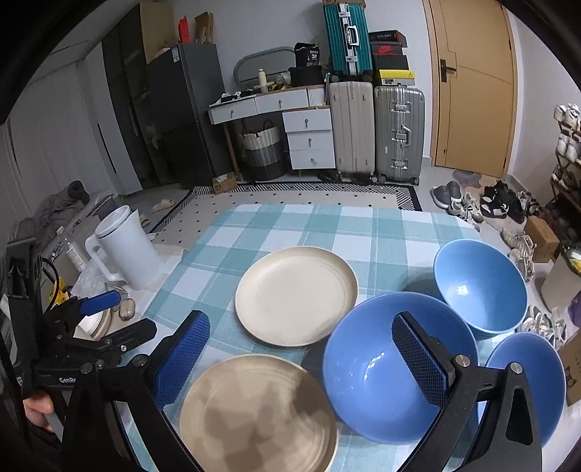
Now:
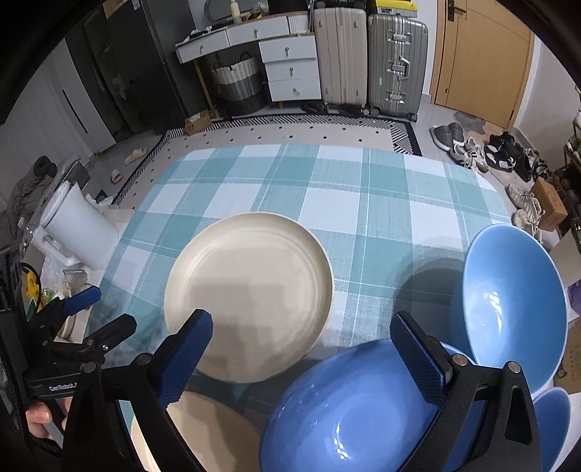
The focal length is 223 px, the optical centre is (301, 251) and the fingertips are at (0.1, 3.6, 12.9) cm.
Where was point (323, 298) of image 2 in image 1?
[350, 301]
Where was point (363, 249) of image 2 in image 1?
[375, 271]
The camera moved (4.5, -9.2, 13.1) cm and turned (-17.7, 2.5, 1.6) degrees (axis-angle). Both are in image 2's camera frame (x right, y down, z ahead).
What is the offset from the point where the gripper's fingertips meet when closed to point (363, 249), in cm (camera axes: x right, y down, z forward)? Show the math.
Same point in image 1: (375, 271)
Lens distortion: small
Without the rotation = (375, 271) rotated by (17.7, -2.5, -1.6) degrees = (365, 199)
Parallax in y = 199 - 249 = -50 px
Pixels from centre = 199 - 251 = -52 px
Depth = (focal length * move down - pixels from centre * move ahead) / parallax = (223 * (-9.2) - (-52) * 13.1) / (-50) = (-2051.6 - (-681.2)) / (-50) = -1370.4 / (-50) = 27.4 cm
Right of the camera ~ 7.9 cm
Down from the camera ~ -0.2 cm
From the fingertips = (right, down, depth) - fingertips = (7.9, -0.2, 27.4) - (0.1, 3.6, 12.9) = (7.8, -3.8, 14.5) cm
Between the fingers? no
